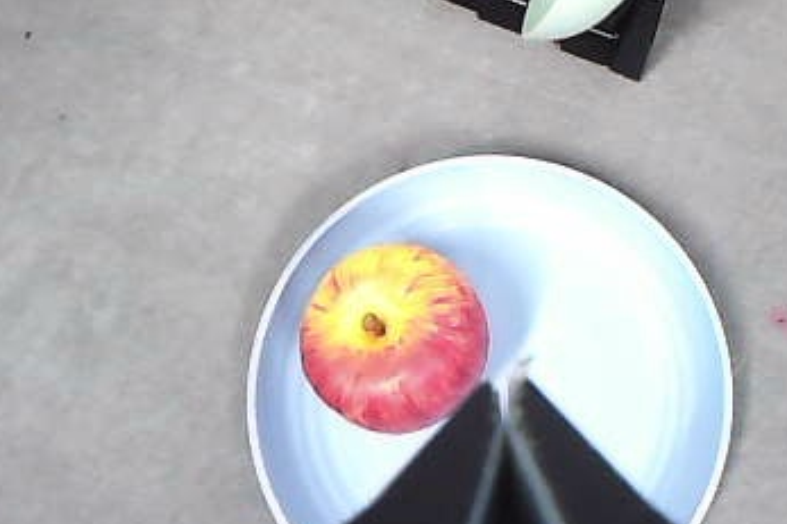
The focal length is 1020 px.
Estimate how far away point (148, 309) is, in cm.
45.2
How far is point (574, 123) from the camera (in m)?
0.48
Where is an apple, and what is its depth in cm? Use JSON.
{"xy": [393, 325], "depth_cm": 38.9}
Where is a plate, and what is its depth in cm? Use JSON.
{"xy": [595, 298], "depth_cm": 45.5}
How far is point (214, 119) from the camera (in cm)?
47.8
